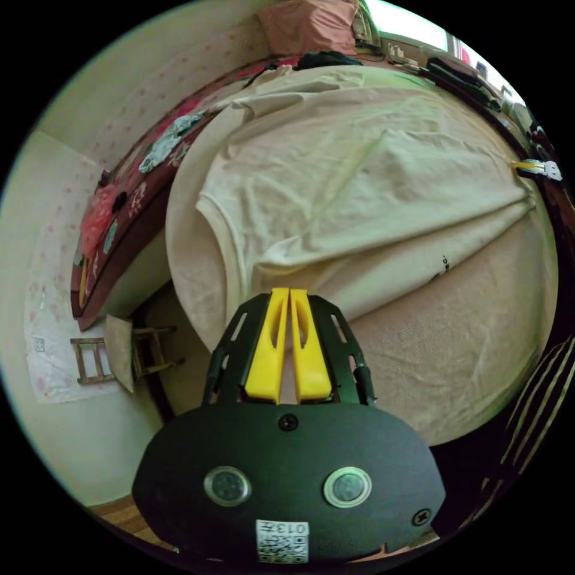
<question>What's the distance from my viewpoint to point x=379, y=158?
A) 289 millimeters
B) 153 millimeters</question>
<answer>B</answer>
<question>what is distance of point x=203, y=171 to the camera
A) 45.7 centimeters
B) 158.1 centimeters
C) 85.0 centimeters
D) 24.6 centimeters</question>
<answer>D</answer>
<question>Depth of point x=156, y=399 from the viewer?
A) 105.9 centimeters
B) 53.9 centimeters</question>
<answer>A</answer>
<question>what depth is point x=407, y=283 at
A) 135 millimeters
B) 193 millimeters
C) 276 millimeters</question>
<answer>A</answer>
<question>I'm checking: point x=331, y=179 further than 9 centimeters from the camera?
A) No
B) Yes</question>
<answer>B</answer>
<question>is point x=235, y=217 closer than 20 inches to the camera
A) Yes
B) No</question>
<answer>A</answer>
